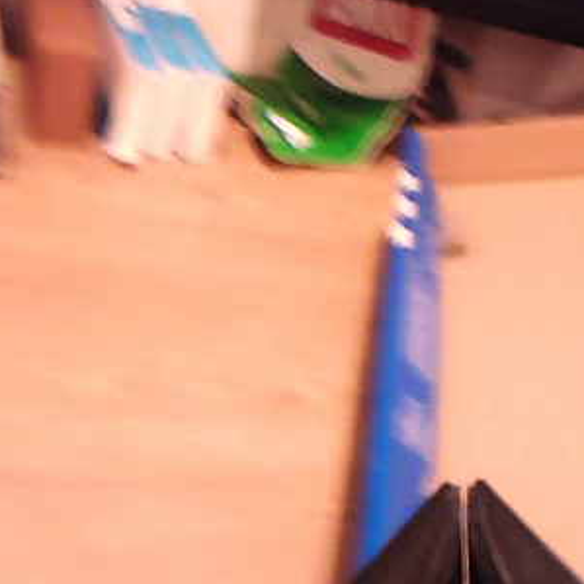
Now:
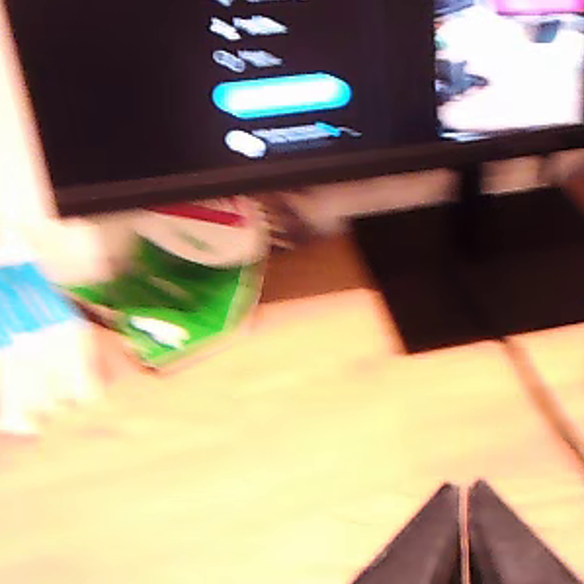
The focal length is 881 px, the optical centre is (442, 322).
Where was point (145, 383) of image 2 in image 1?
[258, 171]
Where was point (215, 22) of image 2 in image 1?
out of view
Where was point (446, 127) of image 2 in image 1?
out of view
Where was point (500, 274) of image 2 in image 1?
out of view
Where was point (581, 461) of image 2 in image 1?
out of view
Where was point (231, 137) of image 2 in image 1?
out of view
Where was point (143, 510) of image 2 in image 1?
[231, 265]
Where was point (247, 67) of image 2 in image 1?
out of view
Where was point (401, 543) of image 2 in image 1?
on the gripper
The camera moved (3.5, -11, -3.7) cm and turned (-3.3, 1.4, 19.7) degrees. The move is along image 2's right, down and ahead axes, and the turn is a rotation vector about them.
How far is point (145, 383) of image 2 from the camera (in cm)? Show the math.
Match in image 1: (258, 171)
Lens distortion: small
With the camera's turn undone = (258, 171) rotated by (3.3, -1.4, -19.7) degrees = (184, 194)
Disparity in y = 194 − 383 = -189 px
Pixels from centre = 194 − 322 = -128 px
Depth = (focal length × move down − pixels from centre × move ahead) / disparity = (881 × (-11) − (-128) × (-3.7)) / (-189) = (-9691 − 473.6) / (-189) = -10164.6 / (-189) = 53.8 cm
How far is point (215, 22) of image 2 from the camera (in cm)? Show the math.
Match in image 1: out of view, so can't triangulate
Depth ≈ 45.7 cm
